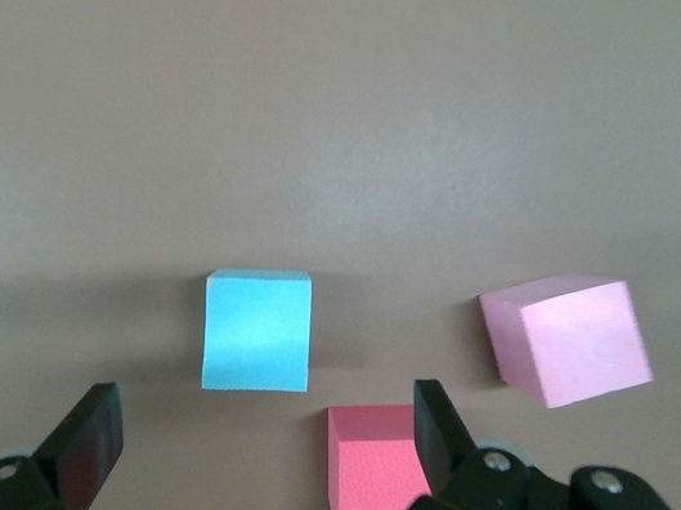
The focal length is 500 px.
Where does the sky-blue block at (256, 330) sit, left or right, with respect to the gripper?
left
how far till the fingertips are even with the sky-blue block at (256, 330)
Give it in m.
0.106 meters
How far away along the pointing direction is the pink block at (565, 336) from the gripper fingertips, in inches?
4.3 inches
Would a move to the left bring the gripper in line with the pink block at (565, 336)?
no
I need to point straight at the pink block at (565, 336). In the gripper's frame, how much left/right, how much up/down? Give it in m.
0.159 meters to the right / 0.026 meters down
